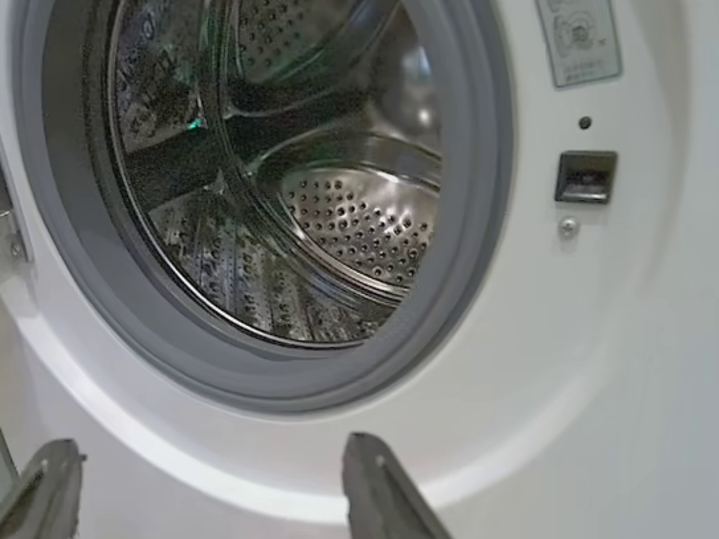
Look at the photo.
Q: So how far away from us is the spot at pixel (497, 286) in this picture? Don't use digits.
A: thirty-five centimetres
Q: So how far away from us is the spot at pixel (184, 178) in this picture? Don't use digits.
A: sixty-nine centimetres
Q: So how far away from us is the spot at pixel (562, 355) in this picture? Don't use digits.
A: thirty-five centimetres
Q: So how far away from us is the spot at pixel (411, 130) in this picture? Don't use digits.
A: seventy-eight centimetres
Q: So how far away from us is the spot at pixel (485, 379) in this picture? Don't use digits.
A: thirty-eight centimetres
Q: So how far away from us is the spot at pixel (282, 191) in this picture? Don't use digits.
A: seventy-nine centimetres
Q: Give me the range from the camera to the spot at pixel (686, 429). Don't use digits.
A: thirty-two centimetres
